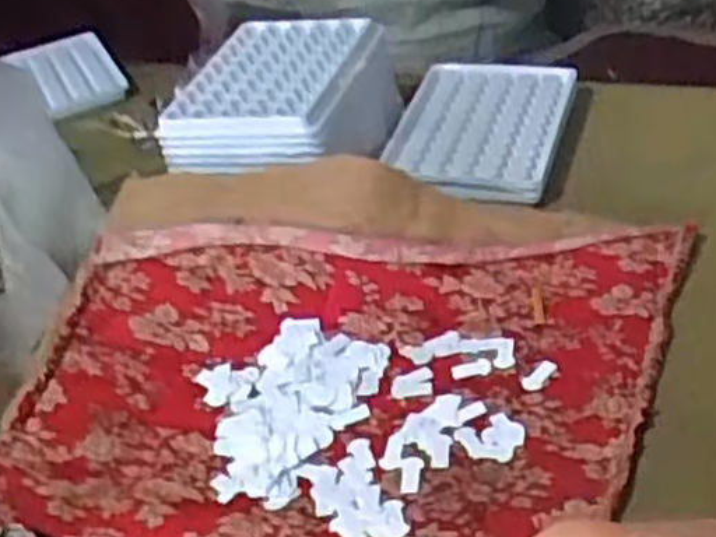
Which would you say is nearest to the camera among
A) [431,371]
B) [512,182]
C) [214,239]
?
[431,371]

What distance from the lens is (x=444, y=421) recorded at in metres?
0.415

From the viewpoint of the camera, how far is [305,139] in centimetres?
52.1

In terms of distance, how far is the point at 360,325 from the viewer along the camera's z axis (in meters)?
0.469

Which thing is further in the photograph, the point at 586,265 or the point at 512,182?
the point at 512,182

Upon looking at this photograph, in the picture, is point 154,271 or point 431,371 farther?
point 154,271

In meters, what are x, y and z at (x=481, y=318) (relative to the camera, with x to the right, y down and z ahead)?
(0.058, 0.023, 0.464)

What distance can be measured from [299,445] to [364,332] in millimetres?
70

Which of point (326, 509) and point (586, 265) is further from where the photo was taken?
point (586, 265)

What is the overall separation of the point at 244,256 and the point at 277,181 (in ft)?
0.139

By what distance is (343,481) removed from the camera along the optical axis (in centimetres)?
40.1

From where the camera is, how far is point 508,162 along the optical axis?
0.557 m

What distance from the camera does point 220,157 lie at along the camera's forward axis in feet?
1.798

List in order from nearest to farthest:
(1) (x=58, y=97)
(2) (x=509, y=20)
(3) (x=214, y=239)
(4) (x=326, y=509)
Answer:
(4) (x=326, y=509) < (3) (x=214, y=239) < (1) (x=58, y=97) < (2) (x=509, y=20)

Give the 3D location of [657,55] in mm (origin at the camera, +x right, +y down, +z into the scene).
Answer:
(365, -261, 1180)

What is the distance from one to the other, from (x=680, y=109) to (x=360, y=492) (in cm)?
32.6

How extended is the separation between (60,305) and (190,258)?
61 millimetres

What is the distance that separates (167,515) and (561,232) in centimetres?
22.3

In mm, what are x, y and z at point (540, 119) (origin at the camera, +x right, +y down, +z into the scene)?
(108, -89, 586)

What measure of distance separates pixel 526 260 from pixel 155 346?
6.94 inches

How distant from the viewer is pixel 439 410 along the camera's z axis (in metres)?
0.420

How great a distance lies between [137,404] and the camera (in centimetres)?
45.7

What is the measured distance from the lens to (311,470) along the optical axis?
409mm
